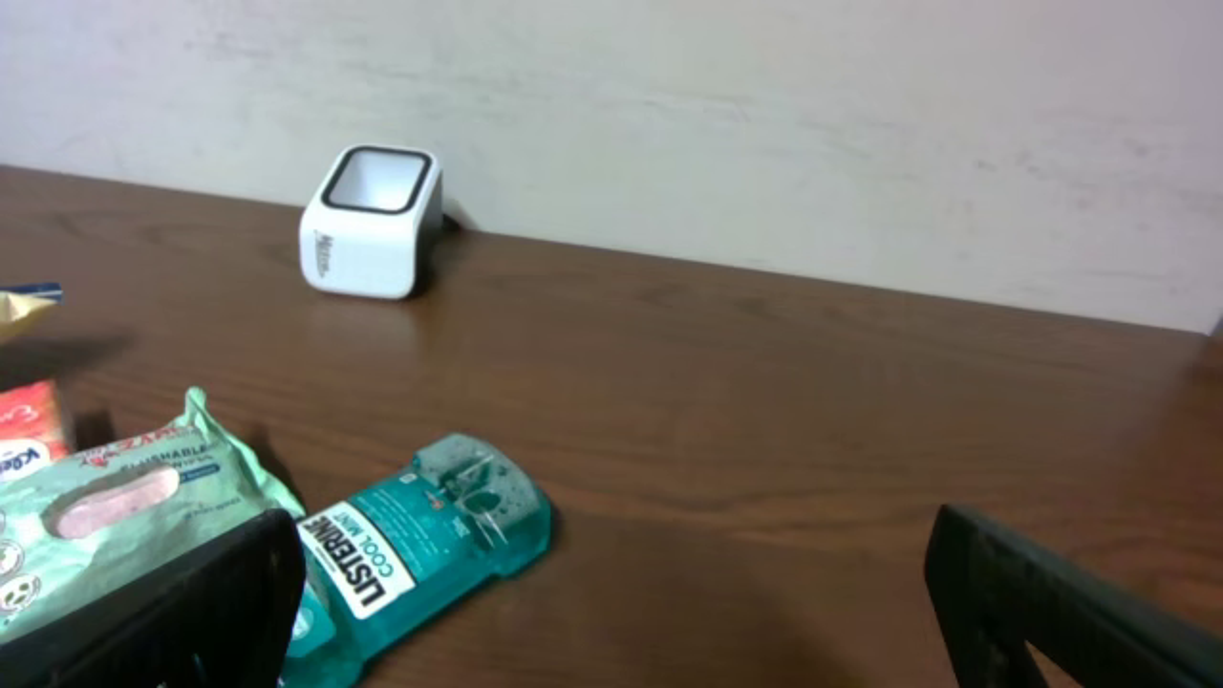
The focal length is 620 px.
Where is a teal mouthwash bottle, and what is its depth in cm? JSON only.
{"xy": [444, 528], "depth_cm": 26.3}
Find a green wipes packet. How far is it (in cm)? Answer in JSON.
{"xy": [121, 507], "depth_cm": 24.8}
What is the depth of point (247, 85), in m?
0.570
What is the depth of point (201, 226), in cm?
56.3
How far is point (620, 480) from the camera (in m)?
0.345
